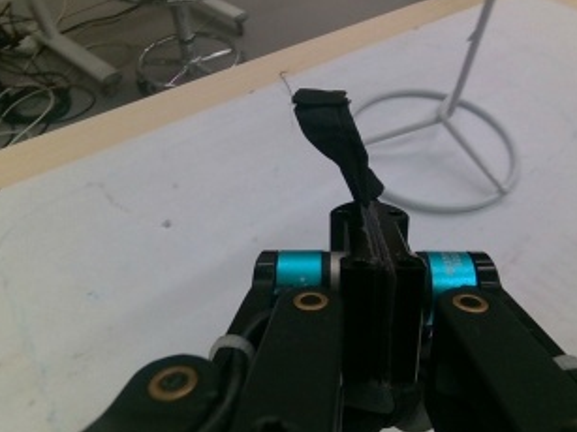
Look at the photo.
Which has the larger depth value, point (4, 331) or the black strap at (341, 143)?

That would be point (4, 331).

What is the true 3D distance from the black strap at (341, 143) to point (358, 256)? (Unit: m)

roughly 0.043 m

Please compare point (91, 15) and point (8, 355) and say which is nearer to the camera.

It looks like point (8, 355) is nearer.

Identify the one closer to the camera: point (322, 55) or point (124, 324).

It looks like point (124, 324) is nearer.

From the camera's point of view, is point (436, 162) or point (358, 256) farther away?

Probably point (436, 162).

